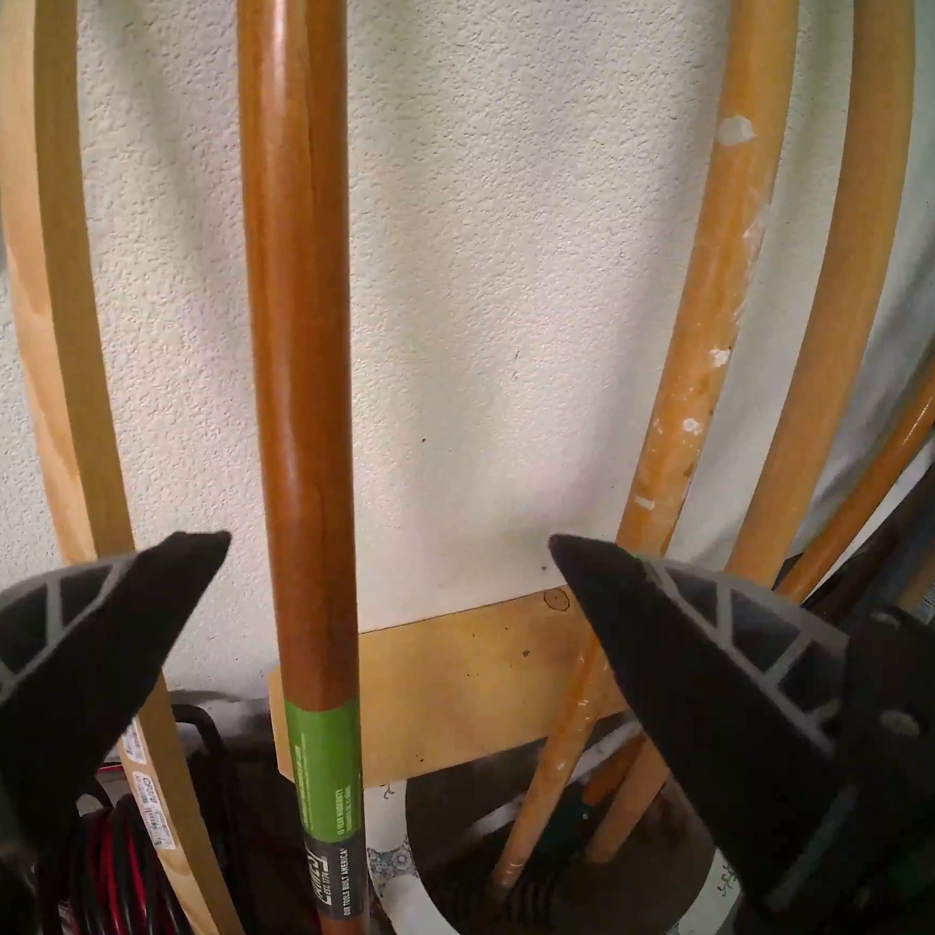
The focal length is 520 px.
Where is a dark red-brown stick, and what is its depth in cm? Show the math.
Location: (303, 322)
Edges: (257, 409), (351, 407)
Apparent size = sqrt((351 - 257)^2 + (409 - 407)^2) = 94 px
True size: about 2.9 cm
Depth = focal length * true size / apparent size = 520 * 2.9 / 94 = 16.0 cm
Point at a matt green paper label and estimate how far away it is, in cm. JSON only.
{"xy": [322, 746], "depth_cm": 19.4}
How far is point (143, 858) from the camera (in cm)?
39.4
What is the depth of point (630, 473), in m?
0.46
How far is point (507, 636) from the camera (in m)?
0.52
